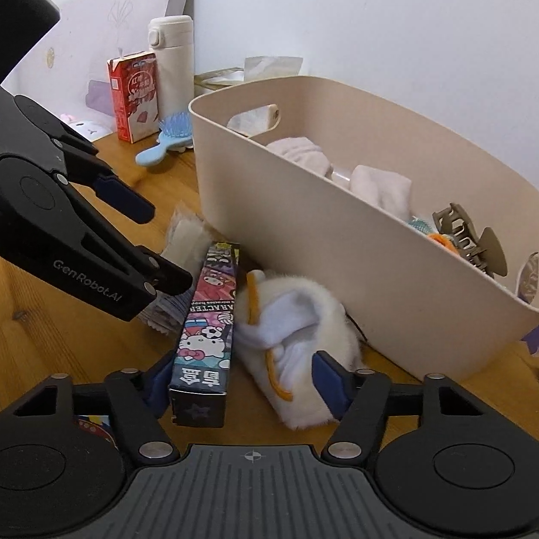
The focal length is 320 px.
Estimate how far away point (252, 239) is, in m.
0.240
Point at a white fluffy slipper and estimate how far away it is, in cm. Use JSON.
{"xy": [296, 333], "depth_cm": 19.7}
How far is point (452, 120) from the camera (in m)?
0.327
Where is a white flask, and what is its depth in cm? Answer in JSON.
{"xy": [175, 64], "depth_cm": 34.6}
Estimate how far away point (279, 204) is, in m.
0.191
